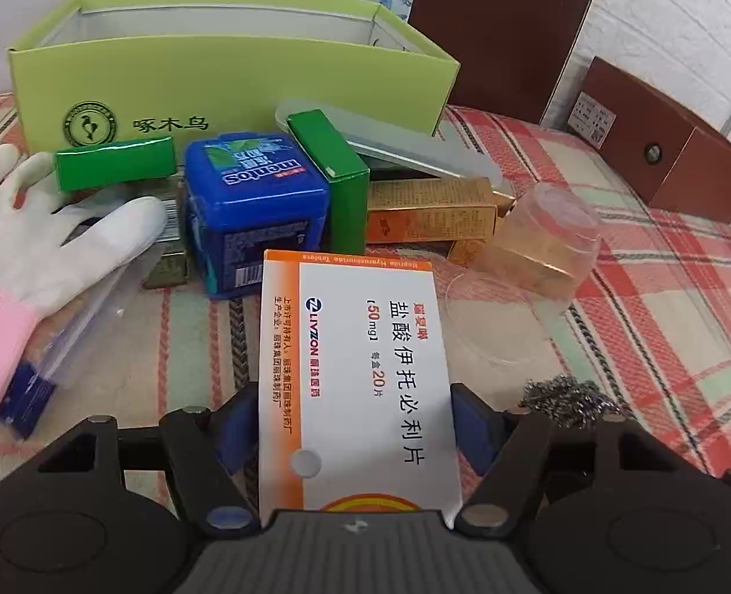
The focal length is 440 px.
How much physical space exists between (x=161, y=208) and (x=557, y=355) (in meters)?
0.219

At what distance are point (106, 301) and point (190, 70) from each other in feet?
0.449

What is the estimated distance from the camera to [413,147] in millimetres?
240

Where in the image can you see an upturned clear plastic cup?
(543,240)

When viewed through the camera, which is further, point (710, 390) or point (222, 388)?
point (710, 390)

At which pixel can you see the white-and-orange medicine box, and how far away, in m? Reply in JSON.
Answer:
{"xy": [355, 357], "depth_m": 0.137}

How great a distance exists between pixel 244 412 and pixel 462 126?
0.356 meters

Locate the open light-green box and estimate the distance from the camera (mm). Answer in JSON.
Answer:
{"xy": [233, 83], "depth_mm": 220}

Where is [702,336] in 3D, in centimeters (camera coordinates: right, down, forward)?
(28.6, 3.6, 28.6)

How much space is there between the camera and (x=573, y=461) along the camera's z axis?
84 millimetres

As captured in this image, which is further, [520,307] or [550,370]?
[520,307]

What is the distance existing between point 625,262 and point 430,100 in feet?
0.692

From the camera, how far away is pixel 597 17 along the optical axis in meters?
0.402

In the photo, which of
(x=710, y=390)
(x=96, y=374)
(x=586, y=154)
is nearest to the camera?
(x=96, y=374)

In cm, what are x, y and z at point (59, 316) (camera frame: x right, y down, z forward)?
(-11.8, 0.8, 13.7)

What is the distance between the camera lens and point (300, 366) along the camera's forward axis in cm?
13.1

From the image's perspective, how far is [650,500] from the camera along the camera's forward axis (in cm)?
5.6

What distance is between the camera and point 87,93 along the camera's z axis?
18.6 cm

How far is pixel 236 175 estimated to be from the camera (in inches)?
6.52

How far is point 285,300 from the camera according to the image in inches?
5.54
